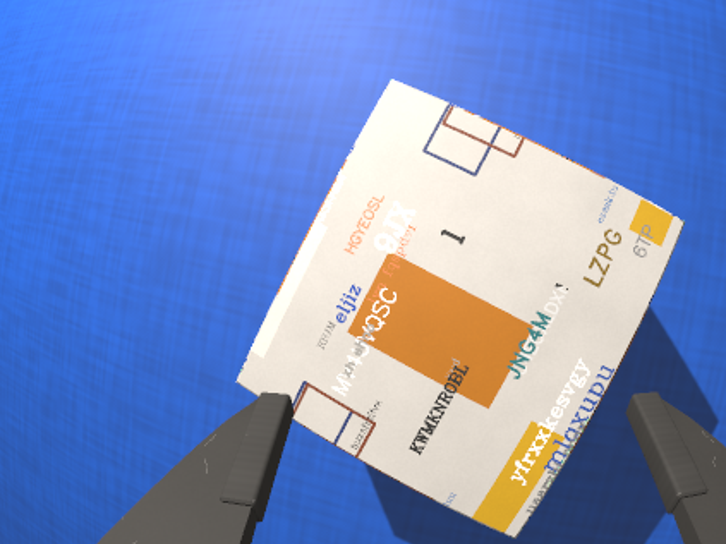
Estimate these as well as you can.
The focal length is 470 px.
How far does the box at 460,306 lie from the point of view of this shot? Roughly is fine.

about 135 millimetres

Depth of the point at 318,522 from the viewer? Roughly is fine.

about 236 millimetres

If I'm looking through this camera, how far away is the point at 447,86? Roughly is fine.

about 231 millimetres

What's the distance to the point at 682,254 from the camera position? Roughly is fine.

about 196 millimetres

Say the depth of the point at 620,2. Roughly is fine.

about 208 millimetres

